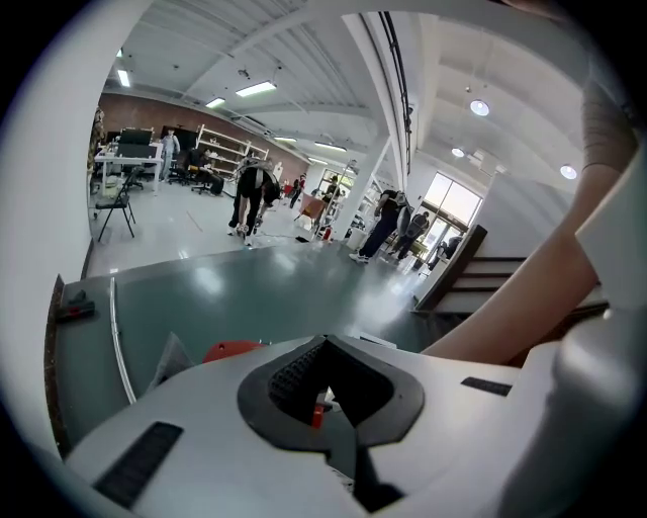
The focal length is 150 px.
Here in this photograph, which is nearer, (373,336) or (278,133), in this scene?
(373,336)

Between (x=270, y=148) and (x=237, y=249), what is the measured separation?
5.990 m

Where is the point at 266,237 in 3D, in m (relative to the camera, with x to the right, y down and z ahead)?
(-1.053, -0.429, 2.680)

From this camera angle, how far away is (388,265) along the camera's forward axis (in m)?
3.406

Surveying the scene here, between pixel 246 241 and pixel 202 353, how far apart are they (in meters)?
1.886

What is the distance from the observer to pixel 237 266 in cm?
116.5

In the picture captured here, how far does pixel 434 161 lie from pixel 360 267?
7.289m

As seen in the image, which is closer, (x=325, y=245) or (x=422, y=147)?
(x=325, y=245)

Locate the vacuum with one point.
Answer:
(230, 350)

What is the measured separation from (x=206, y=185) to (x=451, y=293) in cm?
594.4

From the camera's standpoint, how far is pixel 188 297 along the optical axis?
2.320 ft

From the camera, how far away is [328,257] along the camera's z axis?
2197mm

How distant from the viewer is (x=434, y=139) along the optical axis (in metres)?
5.021

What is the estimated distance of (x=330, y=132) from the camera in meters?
3.790

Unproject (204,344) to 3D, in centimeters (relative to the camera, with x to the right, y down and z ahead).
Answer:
(-56.2, 39.6, 55.9)

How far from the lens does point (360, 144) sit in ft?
12.669

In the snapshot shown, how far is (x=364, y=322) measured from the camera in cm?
123.3
